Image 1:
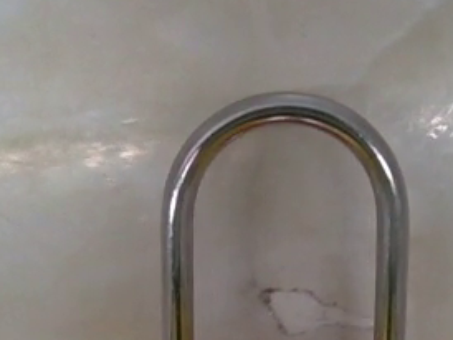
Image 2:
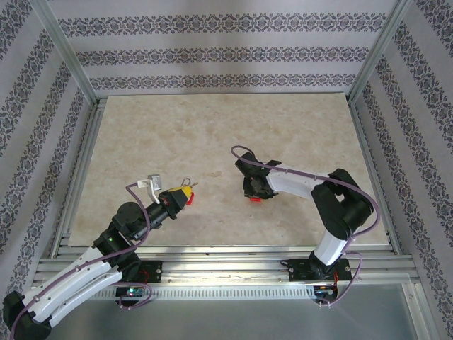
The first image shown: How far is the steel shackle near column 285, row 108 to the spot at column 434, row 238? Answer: 0.030 metres
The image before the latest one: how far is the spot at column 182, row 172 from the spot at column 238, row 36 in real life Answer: 0.022 metres
